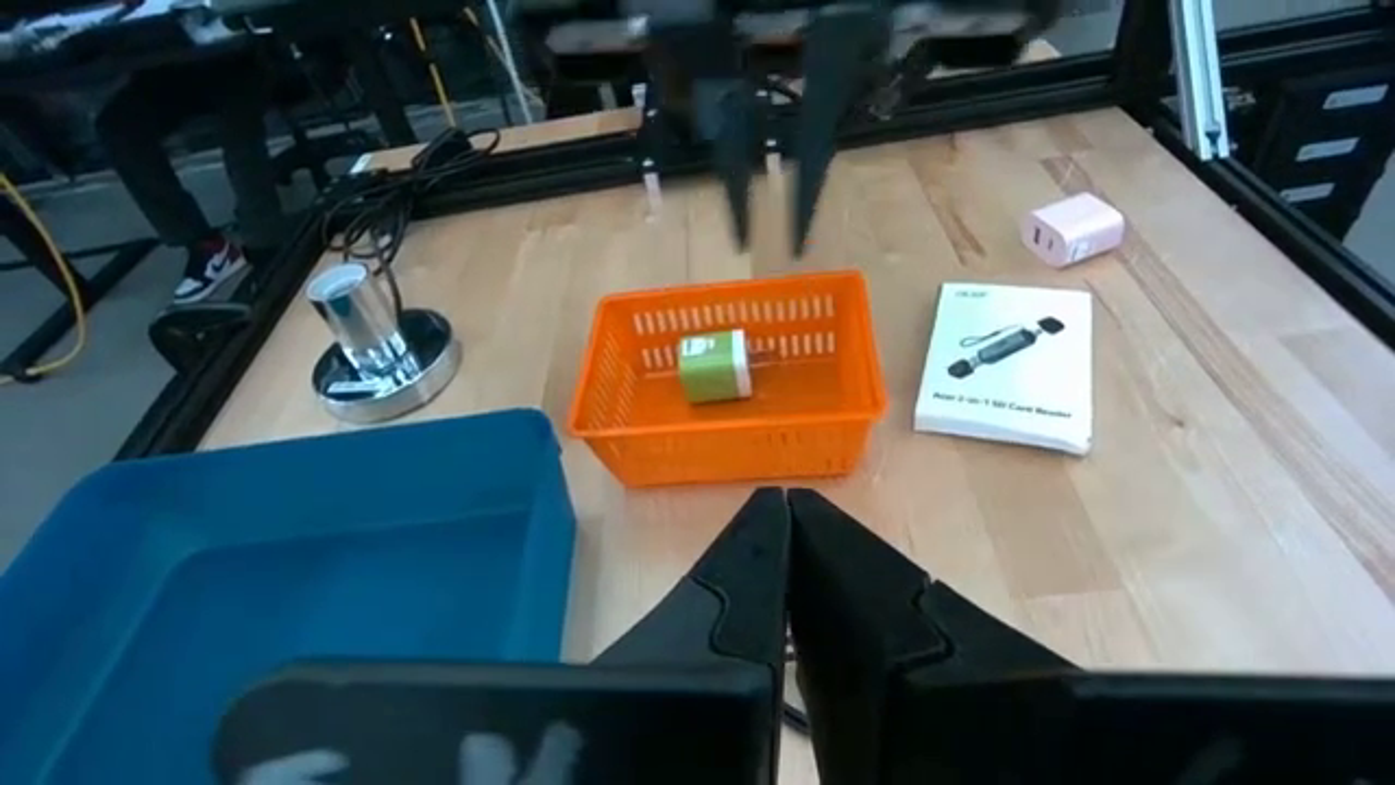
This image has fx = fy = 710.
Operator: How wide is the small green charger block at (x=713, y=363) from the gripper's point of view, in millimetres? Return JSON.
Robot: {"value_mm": 39}
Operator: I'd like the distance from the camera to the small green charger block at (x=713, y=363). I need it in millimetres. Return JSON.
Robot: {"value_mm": 395}
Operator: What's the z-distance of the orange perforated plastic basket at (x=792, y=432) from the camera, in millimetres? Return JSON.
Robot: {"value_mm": 330}
